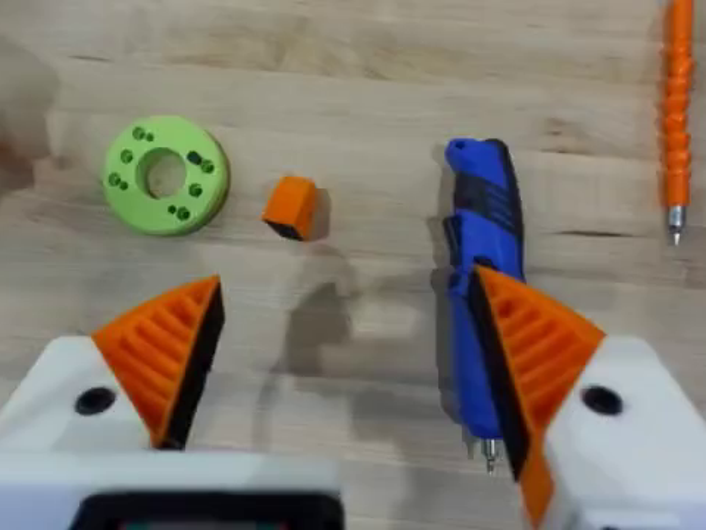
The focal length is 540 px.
In camera coordinates, the surface at column 415, row 112 has a depth of 410 mm.
The blue screwdriver located at column 481, row 221 is at a depth of 367 mm.
Measured point to point, the surface at column 280, row 374 and the blue screwdriver located at column 481, row 221 are 181 mm apart.
From the viewpoint of this photo, the surface at column 297, row 125 is 409 mm away.
In this image, the depth of the surface at column 130, row 262 is roughly 402 mm.
The distance between the lens and the surface at column 347, row 435 is 393 mm.
